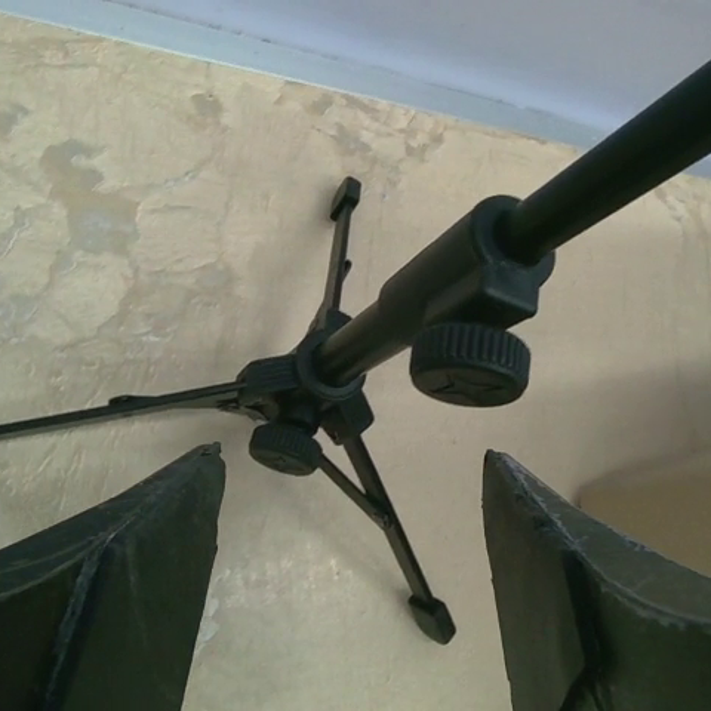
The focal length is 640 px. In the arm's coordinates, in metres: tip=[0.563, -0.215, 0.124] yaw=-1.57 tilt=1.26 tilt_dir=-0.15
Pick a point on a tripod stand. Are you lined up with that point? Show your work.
Tripod stand: at (446, 296)
Spot straight below the gripper: (238, 519)
Offset right in the image: about -0.001 m
Offset up in the image: about 0.023 m
Image right, in the arm's axes = (cos(yaw), sin(yaw)) = (cos(-1.57), sin(-1.57)) = (0.001, -1.000)
Image up, in the arm's axes = (-sin(yaw), cos(yaw)) = (1.000, 0.001)
Move = offset right * image right + offset up * image up = -0.001 * (0.001, -1.000) + 0.023 * (1.000, 0.001) = (0.023, 0.001) m
Goal = tip + move = (0.563, -0.215) + (0.023, 0.001) = (0.586, -0.214) m
Distance to move = sqrt(0.023^2 + 0.001^2) = 0.023 m
Lined up (within 0.02 m)? 0.023 >= 0.02, so no
